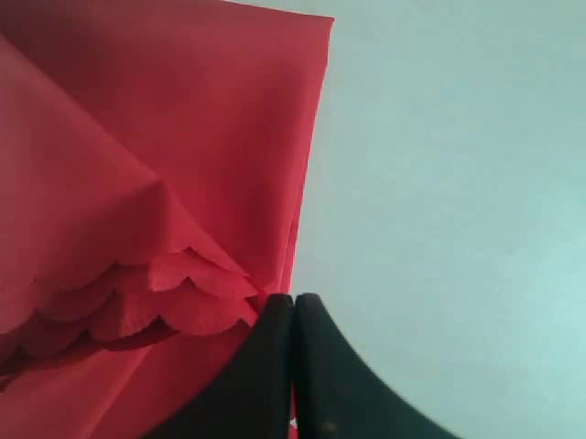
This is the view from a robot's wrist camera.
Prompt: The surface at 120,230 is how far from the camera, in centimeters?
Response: 23.4 centimeters

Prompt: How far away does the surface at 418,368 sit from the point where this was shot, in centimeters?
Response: 27.2 centimeters

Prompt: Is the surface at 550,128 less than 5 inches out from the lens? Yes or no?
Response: No

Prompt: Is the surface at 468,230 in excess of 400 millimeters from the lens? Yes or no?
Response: No

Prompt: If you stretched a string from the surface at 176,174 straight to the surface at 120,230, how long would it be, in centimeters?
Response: 4.1 centimeters

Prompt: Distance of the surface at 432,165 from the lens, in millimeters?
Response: 276 millimeters

